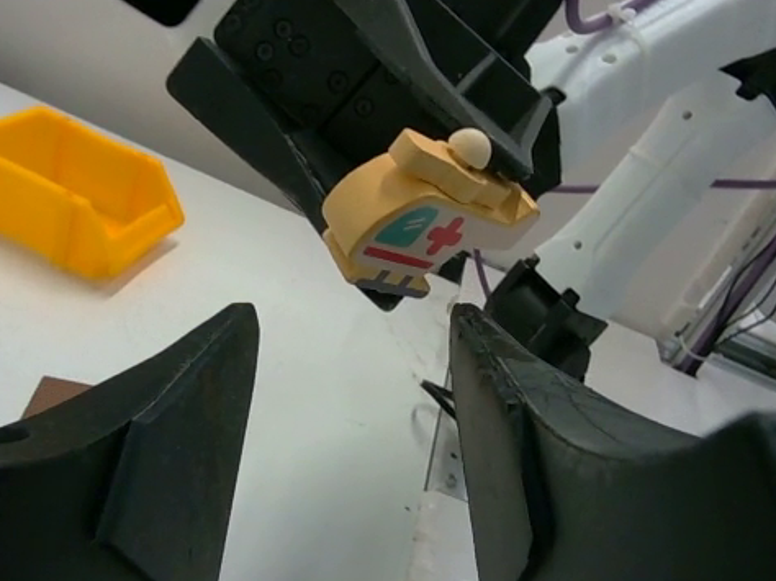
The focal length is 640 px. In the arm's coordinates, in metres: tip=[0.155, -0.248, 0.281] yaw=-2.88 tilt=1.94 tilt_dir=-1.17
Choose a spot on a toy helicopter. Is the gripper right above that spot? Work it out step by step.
Toy helicopter: at (419, 213)
Spot straight below the gripper: below the image
Error right in the image ≈ 0.009 m
Error up in the image ≈ 0.014 m
Image right, in the arm's axes = (cos(yaw), sin(yaw)) = (cos(-2.88), sin(-2.88)) = (-0.966, -0.259)
Image up, in the arm's axes = (-sin(yaw), cos(yaw)) = (0.259, -0.966)
Move = error right * image right + error up * image up = 0.009 * (-0.966, -0.259) + 0.014 * (0.259, -0.966) = (-0.005, -0.016) m
Goal = tip + move = (0.155, -0.248) + (-0.005, -0.016) = (0.150, -0.264) m
Length of the move = sqrt((-0.005)^2 + (-0.016)^2) = 0.017 m
Lined up (within 0.02 m)? 0.017 < 0.02, so yes
